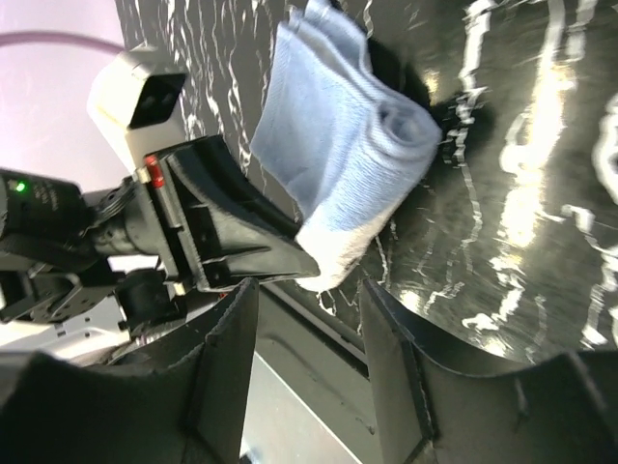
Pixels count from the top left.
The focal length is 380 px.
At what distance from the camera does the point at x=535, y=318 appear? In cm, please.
20.0
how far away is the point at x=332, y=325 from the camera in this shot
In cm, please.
37.1
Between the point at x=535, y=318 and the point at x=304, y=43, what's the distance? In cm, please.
20.5
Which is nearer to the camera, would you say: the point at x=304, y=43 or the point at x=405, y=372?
point at x=405, y=372
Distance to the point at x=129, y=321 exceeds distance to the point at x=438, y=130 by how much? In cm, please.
27.3
